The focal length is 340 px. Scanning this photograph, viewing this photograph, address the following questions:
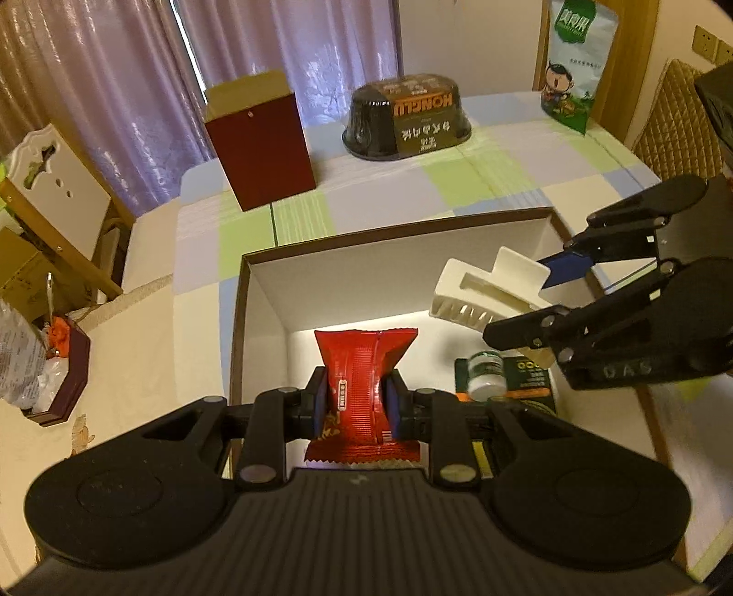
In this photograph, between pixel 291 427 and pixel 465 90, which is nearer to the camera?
pixel 291 427

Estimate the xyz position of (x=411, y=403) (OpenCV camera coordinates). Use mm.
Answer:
(17, 37, 107)

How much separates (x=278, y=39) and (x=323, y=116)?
1.374 feet

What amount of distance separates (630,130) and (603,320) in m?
1.133

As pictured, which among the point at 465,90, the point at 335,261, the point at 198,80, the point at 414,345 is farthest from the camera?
the point at 198,80

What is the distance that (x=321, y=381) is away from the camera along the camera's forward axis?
5.10 inches

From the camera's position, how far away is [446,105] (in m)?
0.432

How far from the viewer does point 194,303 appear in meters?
0.355

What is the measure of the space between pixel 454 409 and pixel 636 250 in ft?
0.467

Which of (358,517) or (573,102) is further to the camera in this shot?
(573,102)

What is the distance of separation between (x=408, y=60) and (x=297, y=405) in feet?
4.794

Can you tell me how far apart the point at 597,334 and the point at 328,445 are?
117 millimetres

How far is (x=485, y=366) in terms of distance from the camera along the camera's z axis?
25.4 centimetres

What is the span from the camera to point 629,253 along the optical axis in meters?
0.142

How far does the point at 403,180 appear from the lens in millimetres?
438

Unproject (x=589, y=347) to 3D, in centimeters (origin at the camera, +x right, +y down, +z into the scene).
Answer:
(8.8, 2.2, 10.8)

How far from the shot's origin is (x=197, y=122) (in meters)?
1.174

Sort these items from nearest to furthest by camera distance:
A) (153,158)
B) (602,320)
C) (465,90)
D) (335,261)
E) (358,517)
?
(358,517), (602,320), (335,261), (465,90), (153,158)

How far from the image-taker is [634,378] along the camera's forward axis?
0.090m

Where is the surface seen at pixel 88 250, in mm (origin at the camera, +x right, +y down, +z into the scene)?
(-756, -115, 732)

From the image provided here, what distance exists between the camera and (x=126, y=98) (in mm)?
946

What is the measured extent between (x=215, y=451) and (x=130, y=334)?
77.4 cm

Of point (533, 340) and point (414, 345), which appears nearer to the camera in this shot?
point (533, 340)
